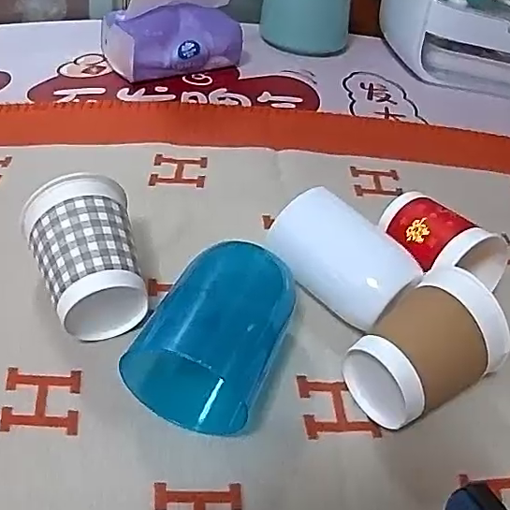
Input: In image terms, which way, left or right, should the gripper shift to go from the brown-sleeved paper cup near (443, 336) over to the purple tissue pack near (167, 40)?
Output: Left.
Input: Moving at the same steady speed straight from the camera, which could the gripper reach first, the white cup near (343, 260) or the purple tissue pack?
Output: The white cup.
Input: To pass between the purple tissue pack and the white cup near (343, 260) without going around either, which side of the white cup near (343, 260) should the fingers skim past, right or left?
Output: Left.
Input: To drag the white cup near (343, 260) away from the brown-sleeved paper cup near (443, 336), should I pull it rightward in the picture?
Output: No.
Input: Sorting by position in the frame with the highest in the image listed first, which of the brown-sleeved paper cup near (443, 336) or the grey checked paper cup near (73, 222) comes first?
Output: The grey checked paper cup.
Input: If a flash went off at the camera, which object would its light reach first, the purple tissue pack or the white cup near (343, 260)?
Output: The white cup.
